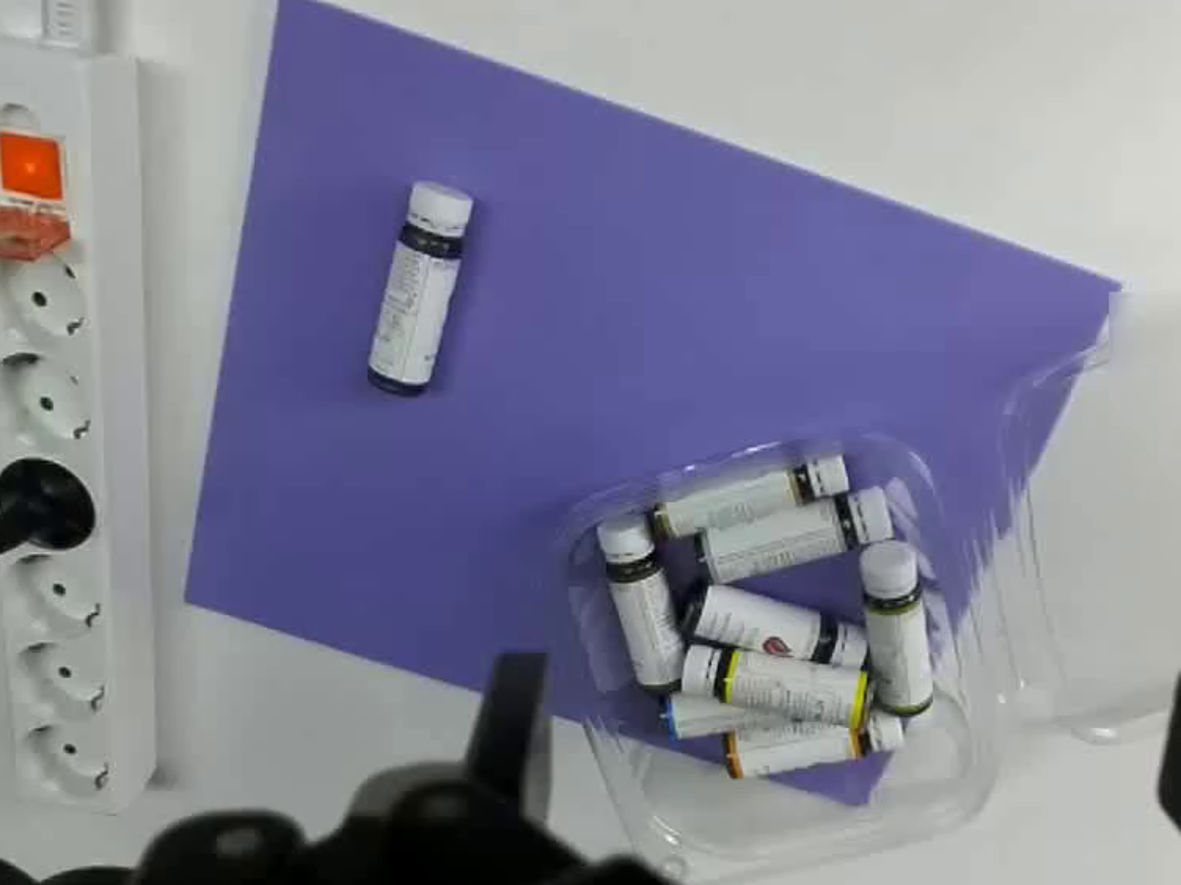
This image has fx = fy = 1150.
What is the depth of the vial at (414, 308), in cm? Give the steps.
Real size ≈ 8.1 cm
Edge pixels: (393, 393), (445, 186)
Apparent size = √((445 − 393)² + (393 − 186)²) = 213 px
Distance = focal length × real size ÷ apparent size = 1150 × 8.1 ÷ 213 = 43.7 cm
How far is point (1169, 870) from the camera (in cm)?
55.8
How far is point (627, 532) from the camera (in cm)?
46.5
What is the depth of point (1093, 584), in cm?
49.5
